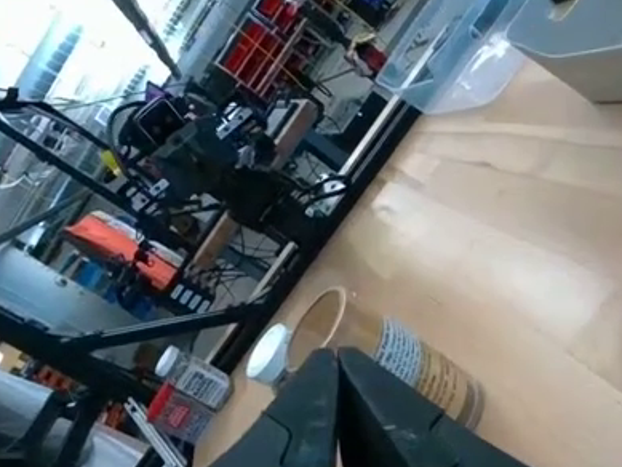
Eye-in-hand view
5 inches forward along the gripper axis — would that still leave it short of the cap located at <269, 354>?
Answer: yep
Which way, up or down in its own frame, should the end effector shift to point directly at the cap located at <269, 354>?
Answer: down
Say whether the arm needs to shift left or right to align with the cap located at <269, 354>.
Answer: left
